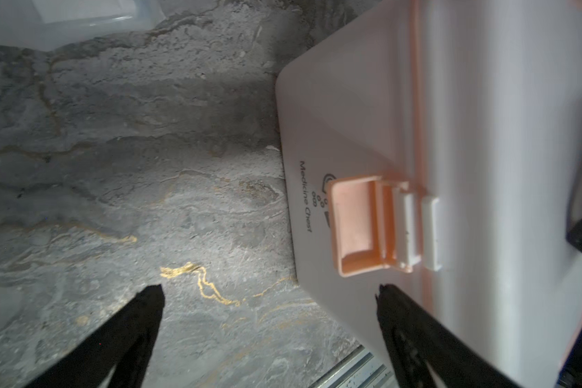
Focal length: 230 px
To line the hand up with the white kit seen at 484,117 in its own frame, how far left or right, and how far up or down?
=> You'd move 0.078 meters right and 0.066 meters up.
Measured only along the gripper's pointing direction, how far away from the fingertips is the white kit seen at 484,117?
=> About 0.022 meters.
